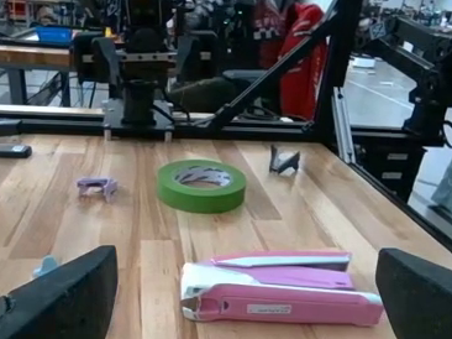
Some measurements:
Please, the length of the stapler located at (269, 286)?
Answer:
15.2 cm
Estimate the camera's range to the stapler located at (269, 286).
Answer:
33.1 cm
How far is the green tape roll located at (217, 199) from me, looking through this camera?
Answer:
50.7 cm
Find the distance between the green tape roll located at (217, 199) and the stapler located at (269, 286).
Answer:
19.5 cm
